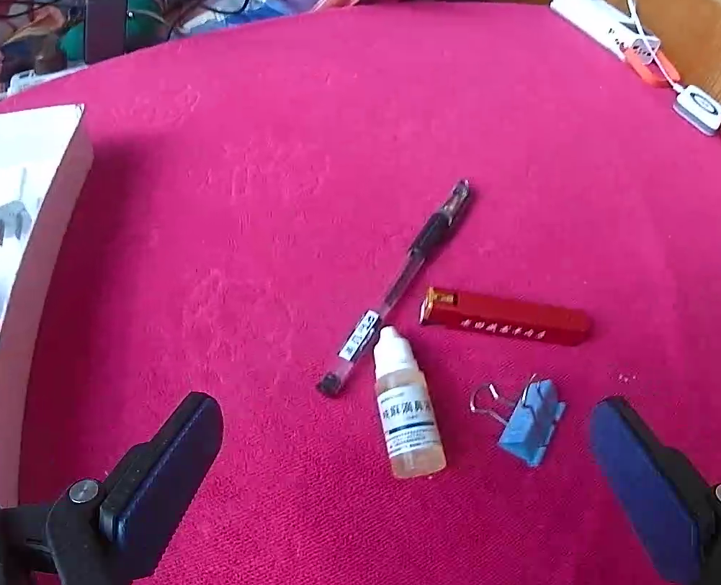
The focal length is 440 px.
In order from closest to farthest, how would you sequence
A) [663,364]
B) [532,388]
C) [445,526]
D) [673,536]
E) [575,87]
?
[673,536], [445,526], [532,388], [663,364], [575,87]

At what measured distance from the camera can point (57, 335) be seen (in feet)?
0.572

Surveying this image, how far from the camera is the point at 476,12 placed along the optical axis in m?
0.412

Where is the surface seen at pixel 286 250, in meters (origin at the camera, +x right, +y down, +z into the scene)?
(-0.037, -0.021, 0.215)

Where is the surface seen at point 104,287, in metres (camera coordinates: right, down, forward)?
(-0.126, -0.002, 0.192)

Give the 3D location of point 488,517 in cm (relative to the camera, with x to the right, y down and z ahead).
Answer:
(4.9, 9.0, 15.5)

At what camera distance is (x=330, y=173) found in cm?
24.6

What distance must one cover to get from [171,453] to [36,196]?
0.220 m

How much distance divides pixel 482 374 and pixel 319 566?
10.7 centimetres

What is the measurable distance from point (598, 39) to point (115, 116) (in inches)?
20.89

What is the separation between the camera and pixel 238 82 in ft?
0.953

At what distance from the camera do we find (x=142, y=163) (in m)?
0.238

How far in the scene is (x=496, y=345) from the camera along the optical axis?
198 mm

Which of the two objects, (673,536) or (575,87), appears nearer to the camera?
(673,536)

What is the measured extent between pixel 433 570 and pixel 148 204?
0.732 feet

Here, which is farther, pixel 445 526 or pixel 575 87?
pixel 575 87

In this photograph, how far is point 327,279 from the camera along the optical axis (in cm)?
20.9

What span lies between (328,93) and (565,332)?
223 millimetres

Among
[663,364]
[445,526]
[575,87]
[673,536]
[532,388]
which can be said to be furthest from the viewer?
[575,87]

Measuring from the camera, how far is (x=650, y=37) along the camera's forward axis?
1.282 ft

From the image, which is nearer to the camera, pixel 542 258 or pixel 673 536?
pixel 673 536

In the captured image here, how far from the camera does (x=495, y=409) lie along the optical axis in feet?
0.594

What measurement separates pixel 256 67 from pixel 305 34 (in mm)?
71
